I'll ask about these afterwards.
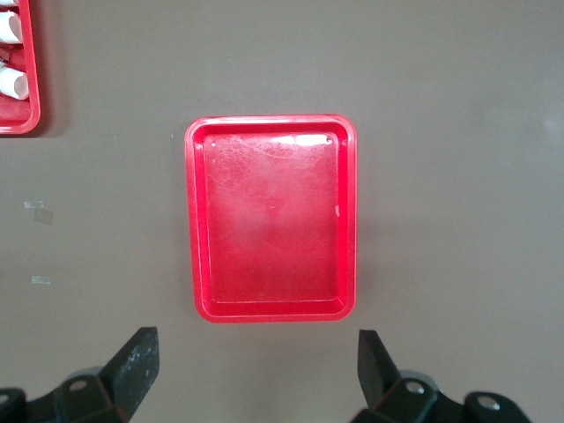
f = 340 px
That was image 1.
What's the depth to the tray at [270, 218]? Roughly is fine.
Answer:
569 millimetres
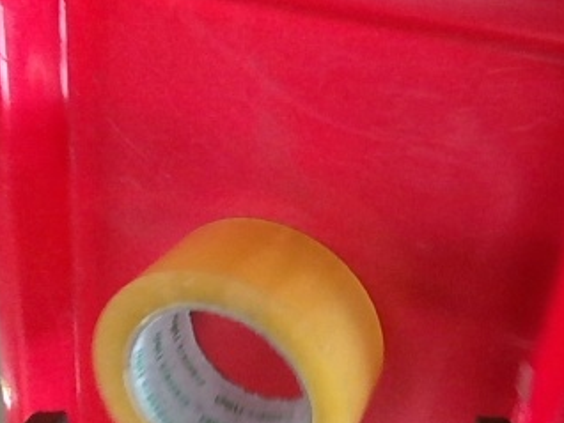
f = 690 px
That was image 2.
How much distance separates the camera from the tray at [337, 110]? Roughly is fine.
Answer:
265 millimetres
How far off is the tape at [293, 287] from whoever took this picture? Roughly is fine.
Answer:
264 millimetres
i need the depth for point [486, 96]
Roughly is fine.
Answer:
241 millimetres
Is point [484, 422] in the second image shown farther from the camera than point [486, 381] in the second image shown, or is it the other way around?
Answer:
point [486, 381] in the second image shown
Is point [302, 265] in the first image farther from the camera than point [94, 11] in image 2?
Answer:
yep
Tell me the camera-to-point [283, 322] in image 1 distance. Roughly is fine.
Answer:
596 millimetres
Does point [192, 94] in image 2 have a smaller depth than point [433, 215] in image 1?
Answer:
yep
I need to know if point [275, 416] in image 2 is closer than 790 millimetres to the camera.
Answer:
yep
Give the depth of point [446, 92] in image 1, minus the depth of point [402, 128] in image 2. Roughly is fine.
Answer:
285 millimetres
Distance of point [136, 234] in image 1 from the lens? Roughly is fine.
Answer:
576 millimetres
